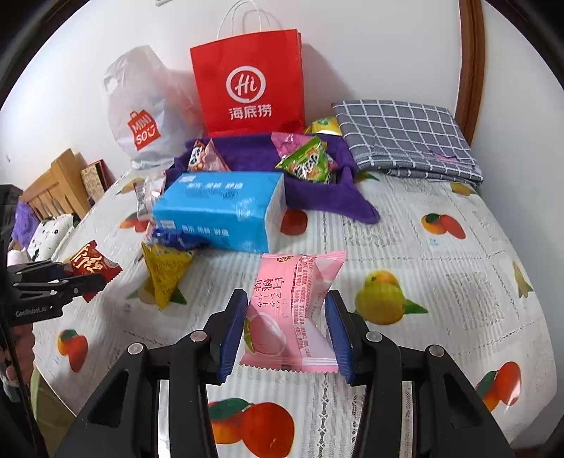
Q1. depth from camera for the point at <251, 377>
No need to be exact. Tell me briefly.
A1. Relative to the camera, the point at <251, 377> sits at a depth of 0.15 m.

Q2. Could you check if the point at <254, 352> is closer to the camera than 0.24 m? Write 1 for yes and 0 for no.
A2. 1

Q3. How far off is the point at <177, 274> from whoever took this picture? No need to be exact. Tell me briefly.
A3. Along the camera's viewing axis, the point at <177, 274> is 0.21 m out.

